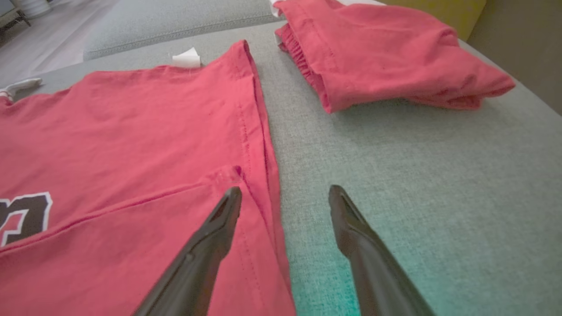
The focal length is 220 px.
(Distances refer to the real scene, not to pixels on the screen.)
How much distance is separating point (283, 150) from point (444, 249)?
107 millimetres

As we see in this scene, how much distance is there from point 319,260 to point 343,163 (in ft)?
0.206

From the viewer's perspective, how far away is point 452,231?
11.4 cm

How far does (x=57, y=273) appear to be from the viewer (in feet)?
0.373

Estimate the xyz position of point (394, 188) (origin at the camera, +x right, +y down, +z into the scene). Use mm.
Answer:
(68, 8, 129)

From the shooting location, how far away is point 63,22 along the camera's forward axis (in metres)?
1.774

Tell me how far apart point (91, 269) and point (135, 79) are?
6.69 inches

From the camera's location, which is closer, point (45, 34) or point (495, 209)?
point (495, 209)

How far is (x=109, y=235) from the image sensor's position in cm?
12.1

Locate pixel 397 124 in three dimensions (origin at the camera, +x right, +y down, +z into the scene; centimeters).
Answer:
(8.4, -3.7, 15.6)

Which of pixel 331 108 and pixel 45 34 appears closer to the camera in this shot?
pixel 331 108

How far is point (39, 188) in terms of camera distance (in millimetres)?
144

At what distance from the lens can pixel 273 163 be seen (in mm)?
139

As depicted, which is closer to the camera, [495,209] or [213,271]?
[213,271]

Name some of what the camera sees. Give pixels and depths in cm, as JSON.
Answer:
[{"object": "red hem", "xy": [259, 145], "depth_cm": 14.4}]

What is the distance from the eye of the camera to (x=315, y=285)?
0.105 metres

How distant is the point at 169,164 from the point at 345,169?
0.387 ft

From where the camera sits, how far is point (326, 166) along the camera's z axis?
139 millimetres
